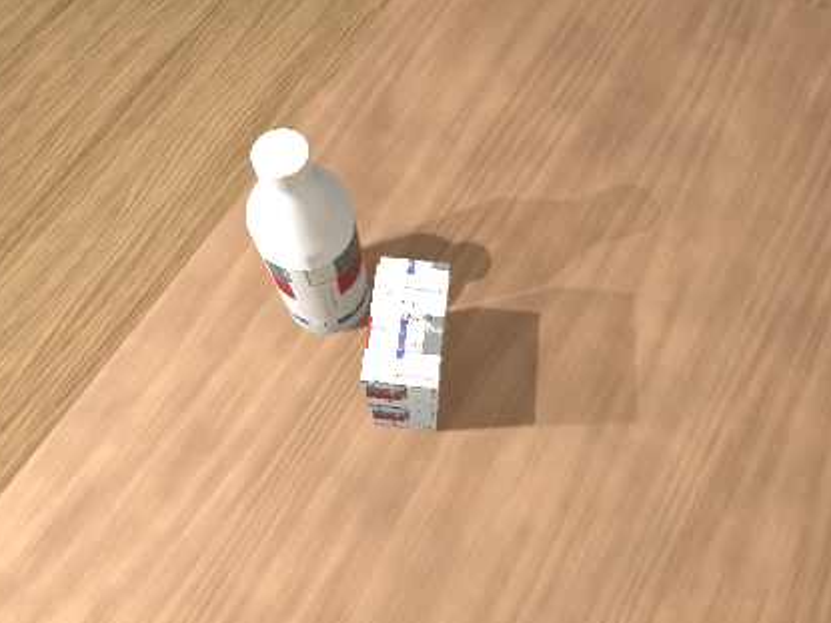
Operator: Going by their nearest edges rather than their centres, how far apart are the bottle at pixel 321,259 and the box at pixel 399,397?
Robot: 2 centimeters
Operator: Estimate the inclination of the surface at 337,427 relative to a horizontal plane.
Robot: 0°
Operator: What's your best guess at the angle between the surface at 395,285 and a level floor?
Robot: 0°
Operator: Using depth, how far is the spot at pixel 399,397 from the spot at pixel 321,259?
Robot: 9 centimeters
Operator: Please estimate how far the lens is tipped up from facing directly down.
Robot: 23°
